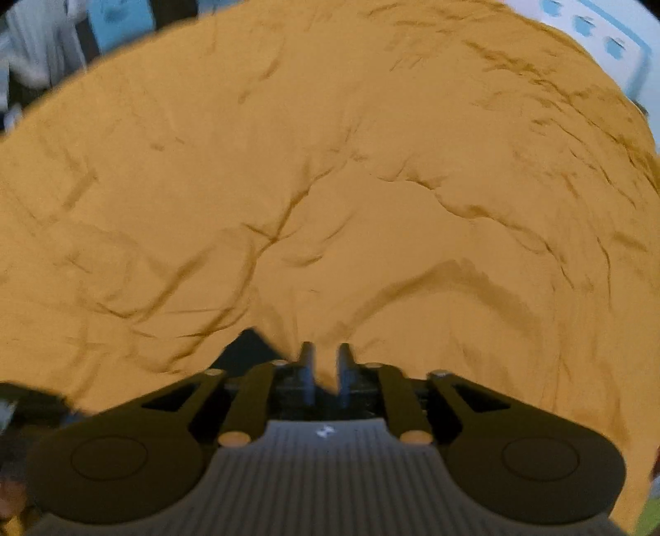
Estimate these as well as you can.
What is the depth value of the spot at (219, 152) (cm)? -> 35.1 cm
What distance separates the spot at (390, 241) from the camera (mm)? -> 288 mm
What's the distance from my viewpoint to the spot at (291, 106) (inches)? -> 16.1 in
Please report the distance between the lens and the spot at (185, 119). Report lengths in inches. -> 15.5 in
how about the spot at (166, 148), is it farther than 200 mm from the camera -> yes
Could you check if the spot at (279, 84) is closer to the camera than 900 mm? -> yes
